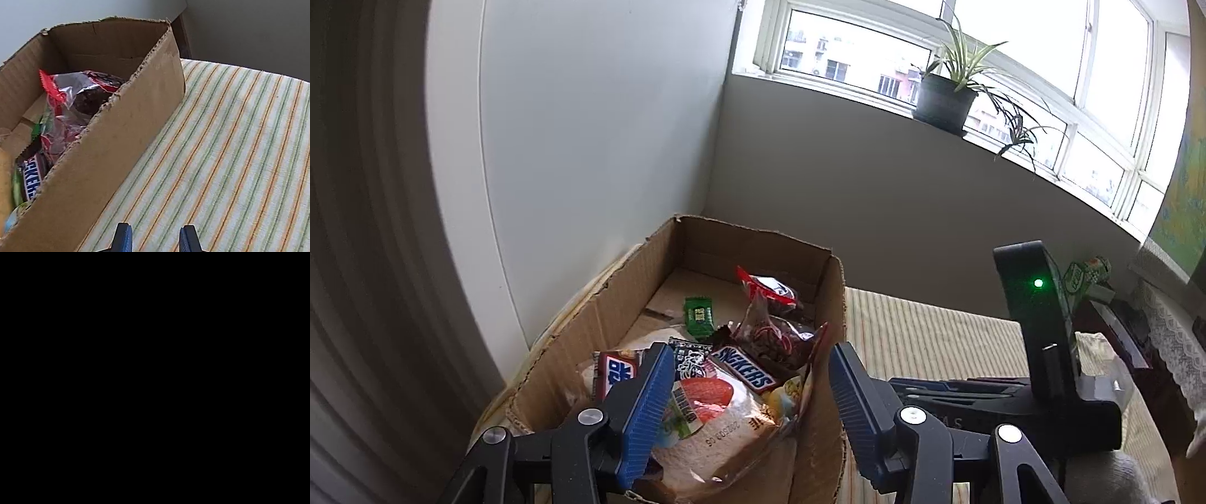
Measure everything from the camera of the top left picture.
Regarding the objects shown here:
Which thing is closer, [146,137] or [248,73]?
[146,137]

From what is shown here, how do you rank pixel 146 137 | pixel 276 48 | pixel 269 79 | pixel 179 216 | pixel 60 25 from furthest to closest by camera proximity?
pixel 276 48
pixel 60 25
pixel 269 79
pixel 146 137
pixel 179 216

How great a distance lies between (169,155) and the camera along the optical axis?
171mm

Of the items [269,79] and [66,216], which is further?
[269,79]

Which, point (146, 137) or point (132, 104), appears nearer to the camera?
point (132, 104)

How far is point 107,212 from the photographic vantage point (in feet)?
0.505

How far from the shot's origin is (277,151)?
0.151 m

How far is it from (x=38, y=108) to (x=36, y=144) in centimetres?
6.8

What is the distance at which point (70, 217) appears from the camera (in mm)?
124

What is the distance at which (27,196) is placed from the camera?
153 millimetres

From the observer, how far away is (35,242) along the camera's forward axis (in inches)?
4.08

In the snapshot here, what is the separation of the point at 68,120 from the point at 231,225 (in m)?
0.118

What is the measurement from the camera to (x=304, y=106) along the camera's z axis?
0.551 ft

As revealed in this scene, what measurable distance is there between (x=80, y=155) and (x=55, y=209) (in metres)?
0.029

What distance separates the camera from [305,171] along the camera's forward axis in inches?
5.38

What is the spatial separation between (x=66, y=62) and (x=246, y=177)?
0.226 meters

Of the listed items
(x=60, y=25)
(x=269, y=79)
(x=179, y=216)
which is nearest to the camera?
(x=179, y=216)

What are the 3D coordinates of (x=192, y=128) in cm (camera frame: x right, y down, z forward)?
(2.7, 0.1, 18.3)

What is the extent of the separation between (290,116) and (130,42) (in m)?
0.137

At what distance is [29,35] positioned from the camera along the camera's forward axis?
0.969ft

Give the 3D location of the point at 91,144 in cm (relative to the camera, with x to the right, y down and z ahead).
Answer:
(-3.1, 0.9, 12.0)

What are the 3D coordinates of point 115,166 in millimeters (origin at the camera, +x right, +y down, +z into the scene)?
(-23, 23, 148)

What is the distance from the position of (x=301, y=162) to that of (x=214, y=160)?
5.8 cm
